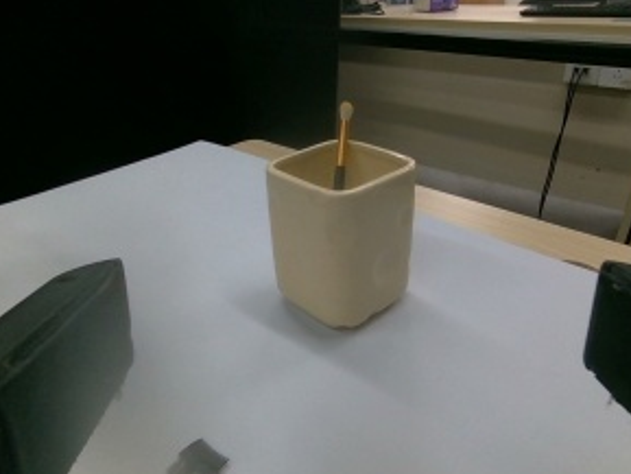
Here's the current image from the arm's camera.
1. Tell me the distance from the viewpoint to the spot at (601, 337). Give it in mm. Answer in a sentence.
The camera sees the spot at (601, 337) at a depth of 83 mm.
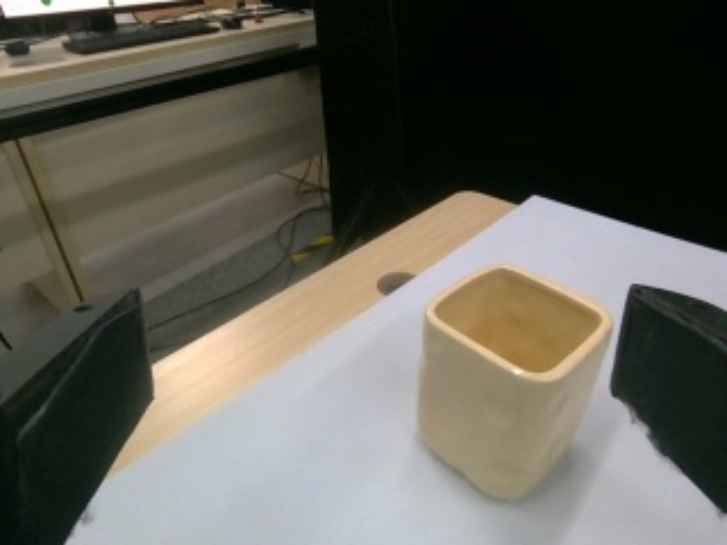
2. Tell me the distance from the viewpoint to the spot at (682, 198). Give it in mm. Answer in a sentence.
The camera sees the spot at (682, 198) at a depth of 920 mm.
